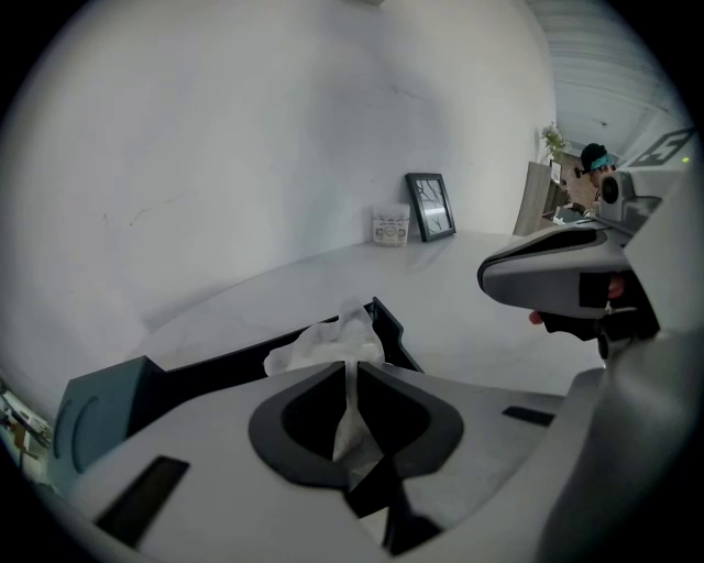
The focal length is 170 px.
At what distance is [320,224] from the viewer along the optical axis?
300 mm

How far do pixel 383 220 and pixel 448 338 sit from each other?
0.767ft

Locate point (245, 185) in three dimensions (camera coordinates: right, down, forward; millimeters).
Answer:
(-164, -150, 211)

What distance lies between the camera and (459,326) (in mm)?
170

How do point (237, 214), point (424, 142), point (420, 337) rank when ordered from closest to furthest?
point (420, 337) < point (237, 214) < point (424, 142)

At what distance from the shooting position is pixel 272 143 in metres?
0.195

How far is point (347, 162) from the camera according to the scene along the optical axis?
10.15 inches

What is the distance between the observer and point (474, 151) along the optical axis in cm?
35.0

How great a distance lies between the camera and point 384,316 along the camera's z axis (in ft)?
0.440

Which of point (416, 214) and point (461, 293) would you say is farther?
point (416, 214)

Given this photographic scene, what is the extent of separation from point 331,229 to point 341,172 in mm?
107

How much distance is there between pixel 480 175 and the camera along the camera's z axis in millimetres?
406

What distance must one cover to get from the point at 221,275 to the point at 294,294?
0.157 m

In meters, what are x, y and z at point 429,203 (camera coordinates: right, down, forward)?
(0.175, -0.175, 0.336)

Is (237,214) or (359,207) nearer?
(237,214)

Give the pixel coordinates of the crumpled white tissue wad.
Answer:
(328, 345)

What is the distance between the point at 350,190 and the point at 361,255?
0.411 feet

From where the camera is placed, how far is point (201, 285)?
0.819 ft
